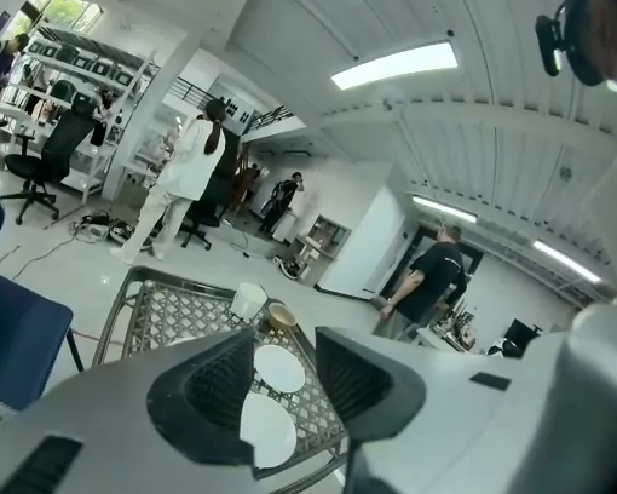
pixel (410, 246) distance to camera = 473.1 cm.
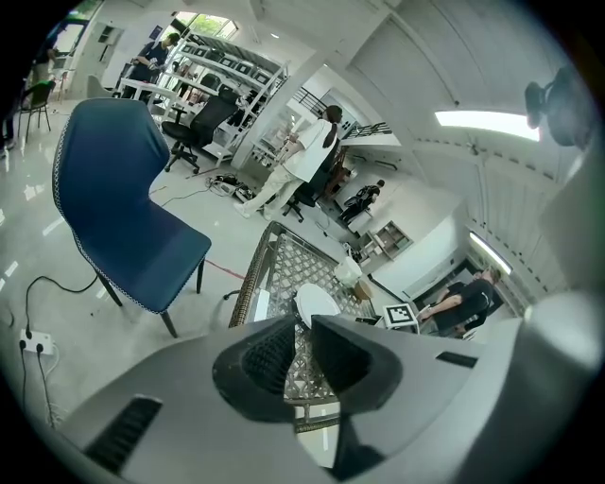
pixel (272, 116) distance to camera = 195.2 cm.
